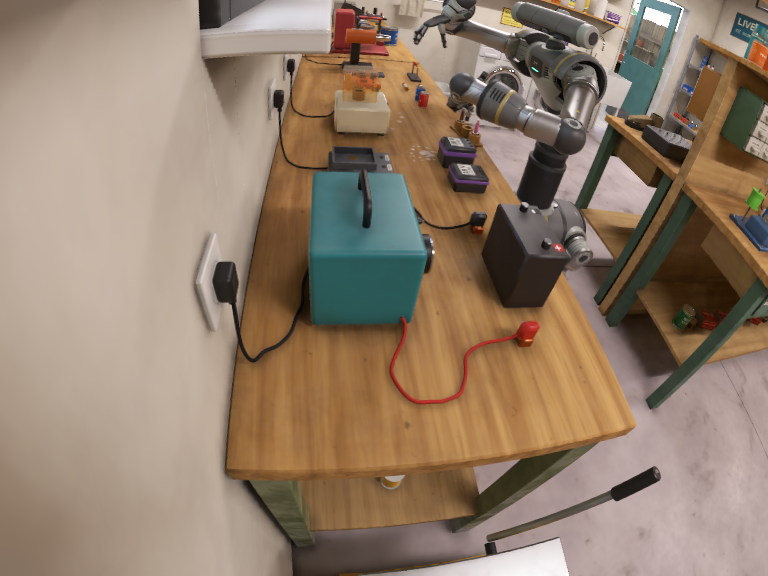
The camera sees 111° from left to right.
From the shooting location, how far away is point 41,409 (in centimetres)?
13.0

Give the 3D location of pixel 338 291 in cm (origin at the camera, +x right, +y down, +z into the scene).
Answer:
(-6.4, 0.5, 56.0)

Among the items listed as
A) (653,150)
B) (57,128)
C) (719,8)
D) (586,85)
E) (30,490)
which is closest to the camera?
(30,490)

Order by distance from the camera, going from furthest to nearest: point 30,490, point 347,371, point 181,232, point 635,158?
1. point 635,158
2. point 347,371
3. point 181,232
4. point 30,490

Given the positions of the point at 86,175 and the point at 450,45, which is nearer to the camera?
the point at 86,175

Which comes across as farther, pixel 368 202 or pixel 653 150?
pixel 653 150

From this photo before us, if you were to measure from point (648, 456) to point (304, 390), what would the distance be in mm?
1679

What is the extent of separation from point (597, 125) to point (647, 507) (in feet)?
15.980

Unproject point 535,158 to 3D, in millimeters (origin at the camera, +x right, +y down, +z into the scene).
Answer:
(595, -509, 1428)

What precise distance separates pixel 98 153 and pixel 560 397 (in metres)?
0.646

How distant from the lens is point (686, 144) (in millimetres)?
1520

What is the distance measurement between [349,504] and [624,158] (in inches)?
82.86

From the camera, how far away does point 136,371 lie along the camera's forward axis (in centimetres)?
24.1

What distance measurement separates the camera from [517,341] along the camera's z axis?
0.637 metres

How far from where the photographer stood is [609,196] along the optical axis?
303.8 centimetres

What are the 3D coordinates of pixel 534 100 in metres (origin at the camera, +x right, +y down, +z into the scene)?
(1.520, -1.893, 3.512)

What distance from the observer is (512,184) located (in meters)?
2.885

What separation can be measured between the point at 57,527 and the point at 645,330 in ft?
8.143

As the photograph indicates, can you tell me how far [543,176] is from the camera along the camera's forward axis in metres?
1.427

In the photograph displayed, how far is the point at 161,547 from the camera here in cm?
22.9

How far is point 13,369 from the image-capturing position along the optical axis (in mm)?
113

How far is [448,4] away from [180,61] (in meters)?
1.160

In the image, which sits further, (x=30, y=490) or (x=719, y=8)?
(x=719, y=8)
